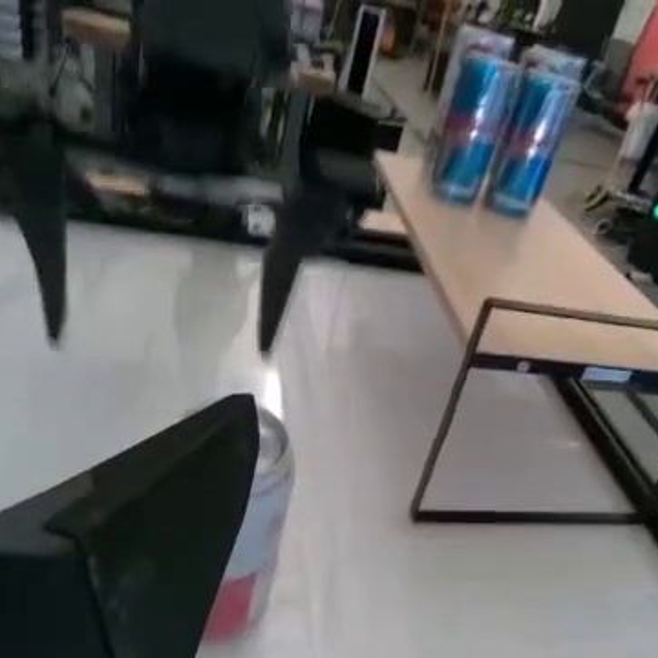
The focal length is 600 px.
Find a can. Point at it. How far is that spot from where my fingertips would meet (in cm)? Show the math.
Where the fingertips would meet: at (464, 429), depth ≈ 10.9 cm
Can: at (477, 108), depth ≈ 56.5 cm
Ahead = object depth - fingertip depth = 56.5 - 10.9 = 45.6 cm
Right of the fingertips ≈ 5.8 cm
Down from the fingertips ≈ -22.6 cm
Distance = √(ahead² + right² + down²) = √(45.6² + 5.8² + (-22.6)²) = 51.2 cm
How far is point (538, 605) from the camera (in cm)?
38.9
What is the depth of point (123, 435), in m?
0.420
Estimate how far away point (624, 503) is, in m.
0.497
